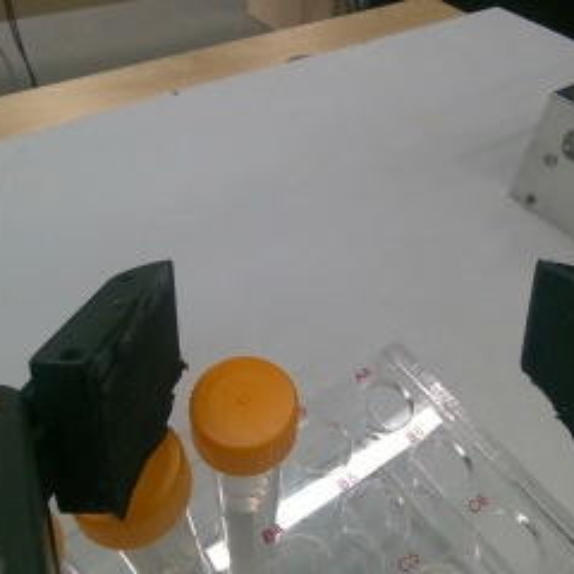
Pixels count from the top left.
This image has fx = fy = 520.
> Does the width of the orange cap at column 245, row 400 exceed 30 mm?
no
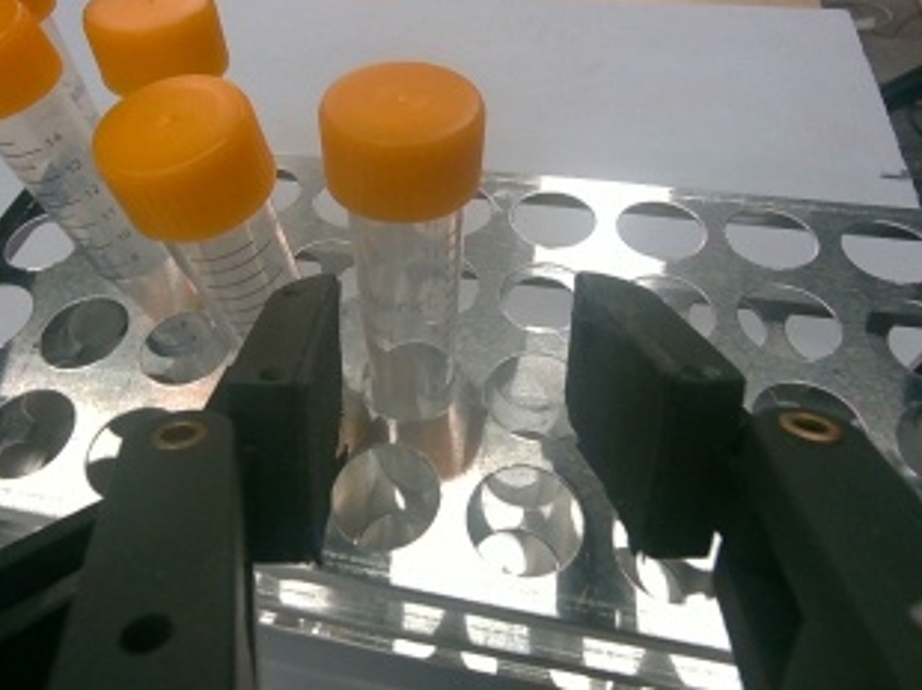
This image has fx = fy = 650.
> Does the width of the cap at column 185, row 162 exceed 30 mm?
no
